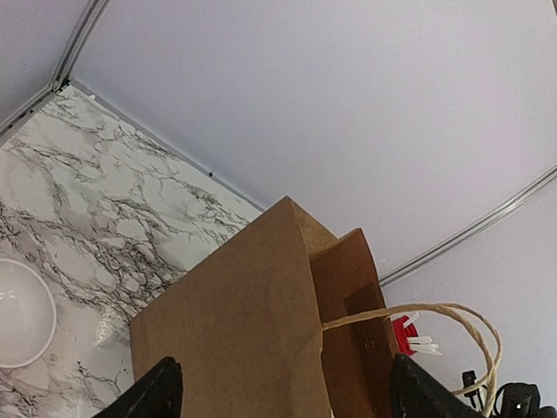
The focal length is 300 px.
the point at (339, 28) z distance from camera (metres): 0.509
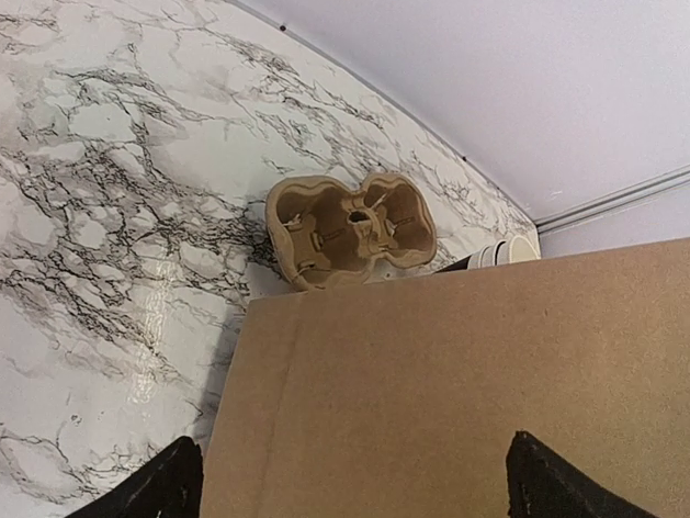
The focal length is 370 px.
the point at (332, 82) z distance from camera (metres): 0.454
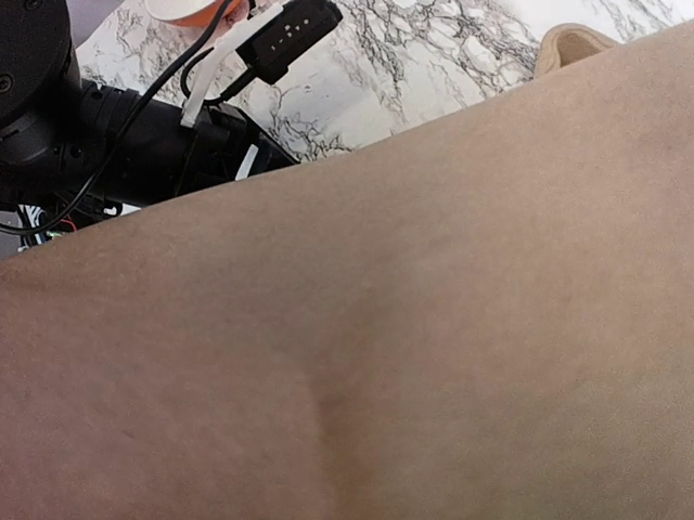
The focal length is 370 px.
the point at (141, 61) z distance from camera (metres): 0.342
